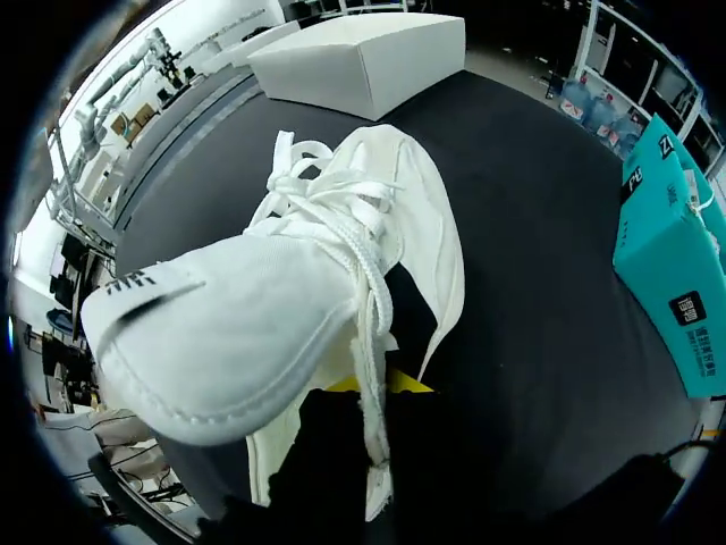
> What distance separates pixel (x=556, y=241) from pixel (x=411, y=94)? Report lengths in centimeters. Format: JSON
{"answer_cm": 33}
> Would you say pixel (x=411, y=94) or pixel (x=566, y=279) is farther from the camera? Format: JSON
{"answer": "pixel (x=411, y=94)"}
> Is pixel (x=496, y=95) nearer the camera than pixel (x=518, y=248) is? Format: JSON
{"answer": false}
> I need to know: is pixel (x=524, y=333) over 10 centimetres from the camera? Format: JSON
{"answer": true}
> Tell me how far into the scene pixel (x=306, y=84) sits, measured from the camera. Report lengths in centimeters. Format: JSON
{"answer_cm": 31}
